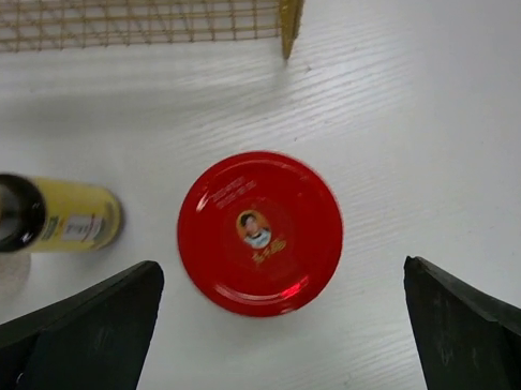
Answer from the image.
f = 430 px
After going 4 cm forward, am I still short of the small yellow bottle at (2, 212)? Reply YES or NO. NO
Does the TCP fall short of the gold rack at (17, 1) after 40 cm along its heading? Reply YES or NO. NO
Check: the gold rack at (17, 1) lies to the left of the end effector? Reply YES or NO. YES
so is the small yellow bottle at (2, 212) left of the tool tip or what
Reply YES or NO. YES
